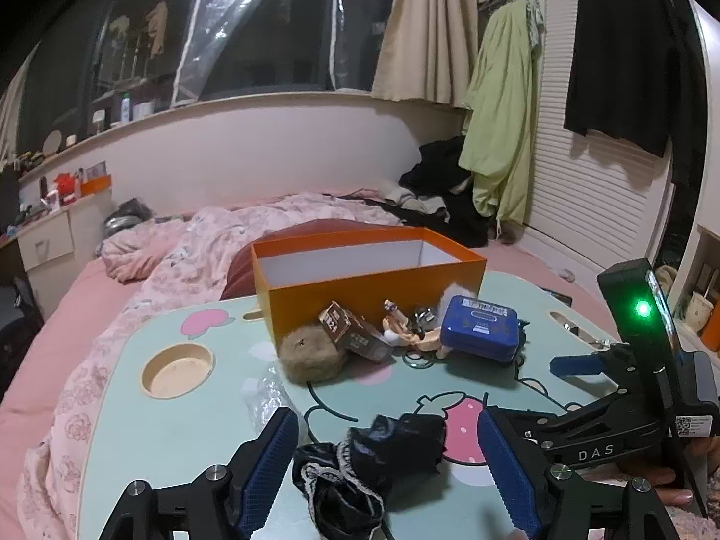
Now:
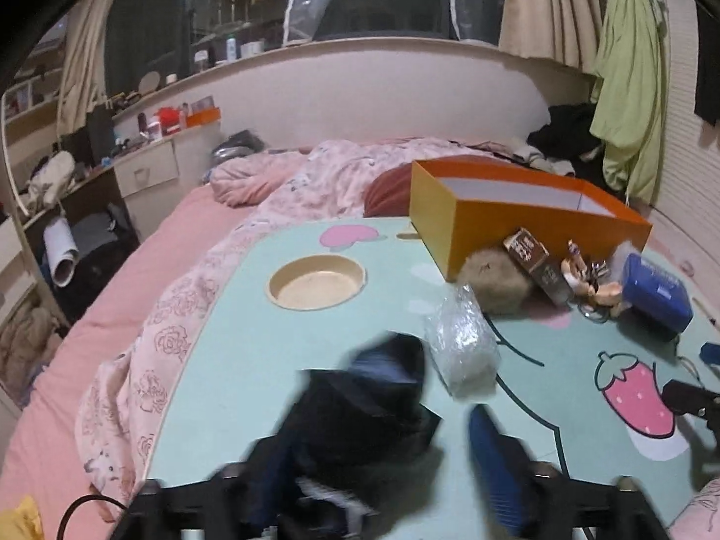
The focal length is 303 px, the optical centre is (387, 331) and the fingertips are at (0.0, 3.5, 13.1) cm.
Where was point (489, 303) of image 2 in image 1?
[306, 374]
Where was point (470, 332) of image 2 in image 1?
[270, 410]
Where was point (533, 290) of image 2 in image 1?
[348, 354]
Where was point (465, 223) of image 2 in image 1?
[280, 308]
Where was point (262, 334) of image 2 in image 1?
[139, 422]
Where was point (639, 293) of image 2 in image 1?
[453, 336]
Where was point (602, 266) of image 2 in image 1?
[427, 314]
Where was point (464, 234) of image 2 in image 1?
[281, 316]
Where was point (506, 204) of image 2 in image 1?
[317, 283]
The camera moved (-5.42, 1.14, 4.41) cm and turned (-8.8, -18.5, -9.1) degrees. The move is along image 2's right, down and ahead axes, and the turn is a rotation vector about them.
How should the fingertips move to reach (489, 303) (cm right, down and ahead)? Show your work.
In image 1: (306, 374)
Lens distortion: too large to triangulate
Depth ≈ 18.4 cm
Right of the camera ≈ 6.4 cm
Down from the camera ≈ -1.7 cm
From the fingertips = (right, down, depth) - fingertips = (6.4, -1.7, 18.4) - (0.0, 3.5, 13.1) = (6.4, -5.2, 5.3) cm
If I closed now, would that point be between the fingertips? no
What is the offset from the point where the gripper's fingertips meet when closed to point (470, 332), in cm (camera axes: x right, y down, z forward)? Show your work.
In image 1: (270, 410)
Lens distortion: too large to triangulate
Depth ≈ 13.8 cm
Right of the camera = (x - centre x) * depth / focal length = (470 - 387) * 13.8 / 303 = 3.8 cm
Down from the camera = (y - centre y) * depth / focal length = (332 - 331) * 13.8 / 303 = 0.0 cm
From the fingertips = (right, down, depth) - fingertips = (3.8, 0.0, 13.8) - (0.0, 3.5, 13.1) = (3.8, -3.5, 0.7) cm
If I closed now, would that point be between the fingertips? no
